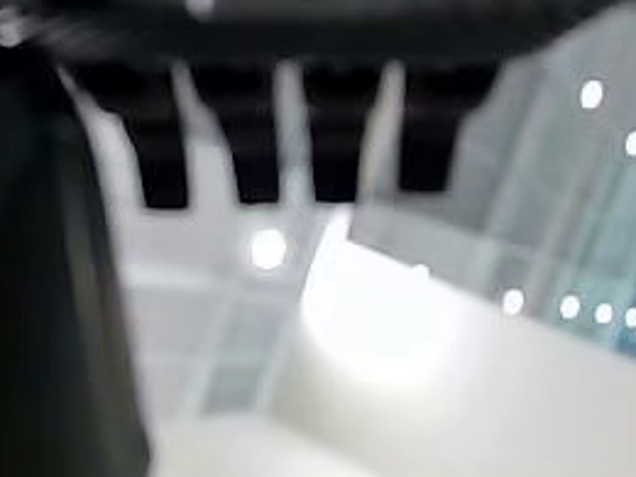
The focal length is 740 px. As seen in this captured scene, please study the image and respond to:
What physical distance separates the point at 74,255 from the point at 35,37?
0.019 m

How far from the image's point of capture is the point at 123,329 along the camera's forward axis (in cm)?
7.3

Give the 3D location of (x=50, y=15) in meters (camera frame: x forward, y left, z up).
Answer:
(0.061, 0.022, 0.019)

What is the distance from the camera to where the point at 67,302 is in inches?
2.51

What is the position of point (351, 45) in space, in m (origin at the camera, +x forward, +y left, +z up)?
(0.072, -0.003, 0.019)

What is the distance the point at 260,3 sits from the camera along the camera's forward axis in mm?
62

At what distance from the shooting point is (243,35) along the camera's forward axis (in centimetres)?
6.8

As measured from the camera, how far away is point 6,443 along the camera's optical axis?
0.203 feet

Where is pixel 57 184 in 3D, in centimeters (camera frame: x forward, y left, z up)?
(6.1, 2.1, 0.4)

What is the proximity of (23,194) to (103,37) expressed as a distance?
17 millimetres

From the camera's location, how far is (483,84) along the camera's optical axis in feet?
0.340

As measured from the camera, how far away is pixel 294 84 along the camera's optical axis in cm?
12.3

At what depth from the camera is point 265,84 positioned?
0.346 ft

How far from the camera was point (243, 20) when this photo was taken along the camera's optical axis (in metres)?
0.065
